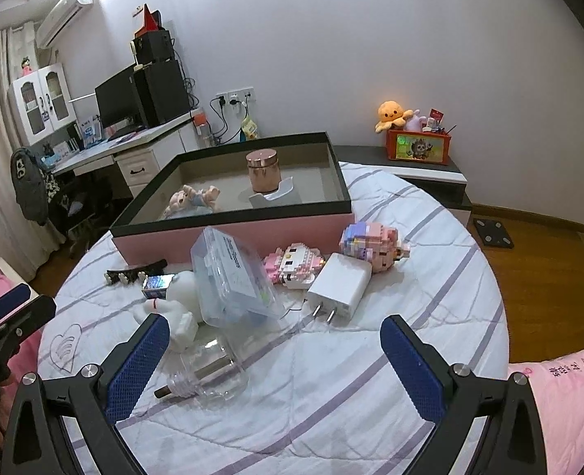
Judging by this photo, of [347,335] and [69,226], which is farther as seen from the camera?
[69,226]

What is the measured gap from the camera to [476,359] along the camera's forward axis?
139 millimetres

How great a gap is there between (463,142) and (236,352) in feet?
5.213

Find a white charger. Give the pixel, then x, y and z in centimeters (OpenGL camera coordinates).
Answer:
(340, 286), at (3.9, -3.9, -19.7)

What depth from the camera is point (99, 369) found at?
5.6 centimetres

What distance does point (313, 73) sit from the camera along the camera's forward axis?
1.162 m

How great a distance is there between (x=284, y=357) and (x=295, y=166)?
1.101ft

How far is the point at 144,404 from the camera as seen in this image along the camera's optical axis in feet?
0.461

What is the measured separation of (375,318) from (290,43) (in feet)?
4.640

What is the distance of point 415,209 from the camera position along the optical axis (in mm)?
295

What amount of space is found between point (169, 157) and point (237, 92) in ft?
1.846

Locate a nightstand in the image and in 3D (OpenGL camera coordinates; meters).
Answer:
(422, 169), at (0.625, 0.324, -1.066)

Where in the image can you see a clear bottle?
(213, 368)

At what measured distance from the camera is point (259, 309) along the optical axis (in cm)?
17.3

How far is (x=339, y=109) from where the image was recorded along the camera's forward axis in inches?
49.85

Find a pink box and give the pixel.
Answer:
[233, 231]

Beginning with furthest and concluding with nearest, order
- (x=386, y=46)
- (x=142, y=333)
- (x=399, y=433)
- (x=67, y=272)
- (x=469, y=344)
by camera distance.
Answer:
(x=67, y=272) → (x=386, y=46) → (x=469, y=344) → (x=399, y=433) → (x=142, y=333)

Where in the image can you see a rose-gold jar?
(264, 171)

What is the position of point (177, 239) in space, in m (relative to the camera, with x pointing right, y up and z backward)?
(-0.125, -0.001, -0.257)

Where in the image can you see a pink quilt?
(565, 395)

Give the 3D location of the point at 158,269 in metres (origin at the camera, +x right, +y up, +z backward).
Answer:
(-0.152, -0.036, -0.259)

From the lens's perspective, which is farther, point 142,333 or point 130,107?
point 130,107

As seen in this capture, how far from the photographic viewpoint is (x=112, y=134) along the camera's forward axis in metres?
1.588
